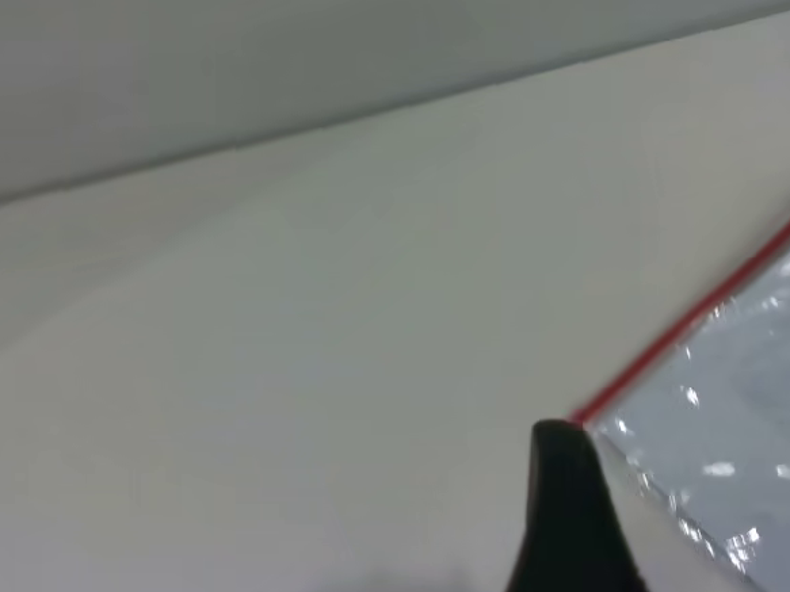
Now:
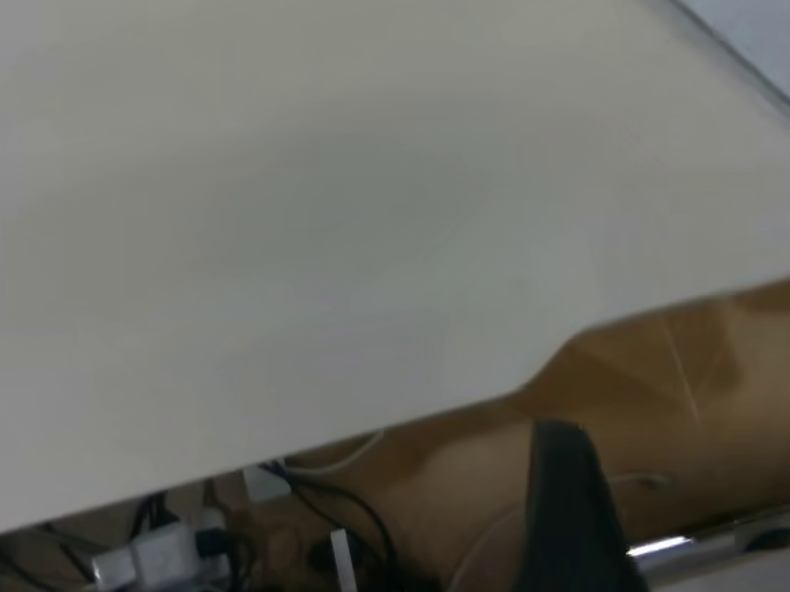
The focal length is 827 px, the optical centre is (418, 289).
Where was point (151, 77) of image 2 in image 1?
[260, 575]
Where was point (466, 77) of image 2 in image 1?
[501, 572]
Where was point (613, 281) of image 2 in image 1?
out of view
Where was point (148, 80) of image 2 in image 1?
[258, 577]
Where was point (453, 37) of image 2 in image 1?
[489, 536]
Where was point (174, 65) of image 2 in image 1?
[277, 564]
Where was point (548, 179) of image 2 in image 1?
out of view
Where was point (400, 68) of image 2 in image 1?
[449, 564]
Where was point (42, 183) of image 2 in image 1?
out of view
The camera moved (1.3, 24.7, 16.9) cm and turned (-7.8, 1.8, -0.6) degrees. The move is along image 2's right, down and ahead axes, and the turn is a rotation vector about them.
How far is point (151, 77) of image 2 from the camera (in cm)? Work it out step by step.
Match in image 1: (260, 575)
Lens distortion: small
Without the rotation = (260, 575) rotated by (7.8, -1.8, 0.6) degrees = (237, 454)
Parallax in y = 454 - 77 = 377 px
Pixels from centre = 454 - 289 = 165 px
Depth = (focal length · move down - pixels from centre · move ahead) / parallax = (827 · 24.7 - 165 · 16.9) / 377 = (20426.9 - 2788.5) / 377 = 17638.4 / 377 = 46.8 cm
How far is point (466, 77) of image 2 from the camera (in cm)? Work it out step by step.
Match in image 1: (501, 572)
Lens distortion: small
Without the rotation = (501, 572) rotated by (7.8, -1.8, 0.6) degrees = (470, 451)
Parallax in y = 451 - 77 = 374 px
Pixels from centre = 451 - 289 = 162 px
Depth = (focal length · move down - pixels from centre · move ahead) / parallax = (827 · 24.7 - 162 · 16.9) / 374 = (20426.9 - 2737.8) / 374 = 17689.1 / 374 = 47.3 cm
